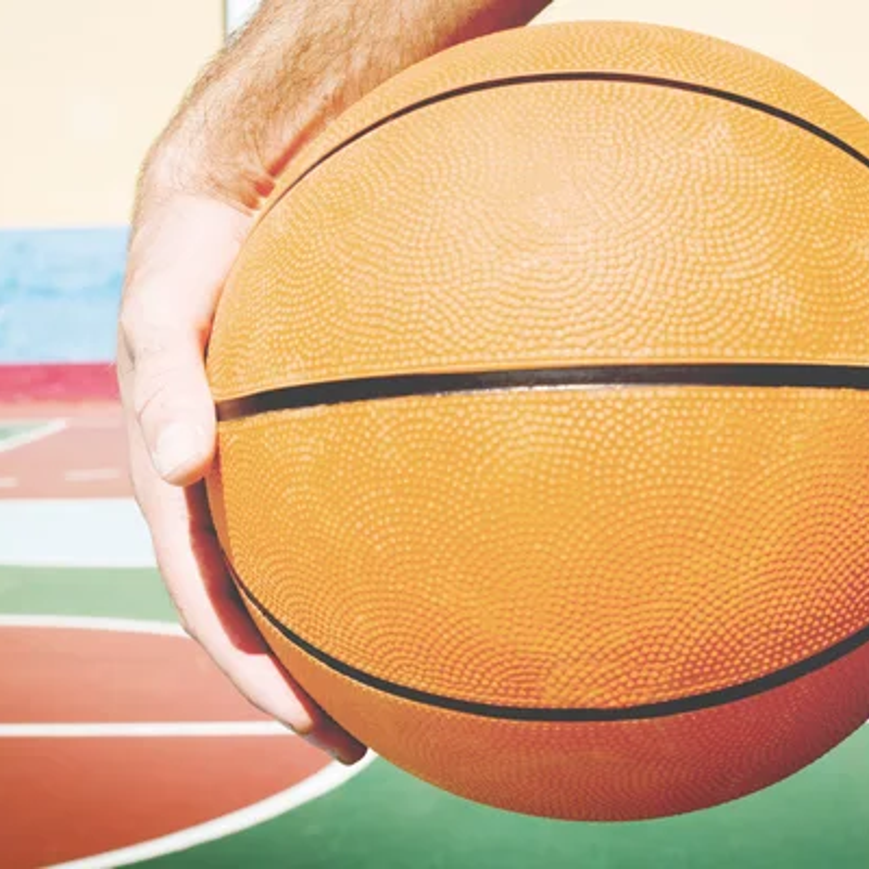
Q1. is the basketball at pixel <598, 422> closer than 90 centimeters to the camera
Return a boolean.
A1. True

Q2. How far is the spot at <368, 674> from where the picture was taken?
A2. I'd say 56.0 centimeters.

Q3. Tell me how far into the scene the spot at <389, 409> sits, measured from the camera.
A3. I'd estimate 53.2 centimeters.

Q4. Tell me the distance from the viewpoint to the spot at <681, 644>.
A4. Its depth is about 52.9 centimeters.

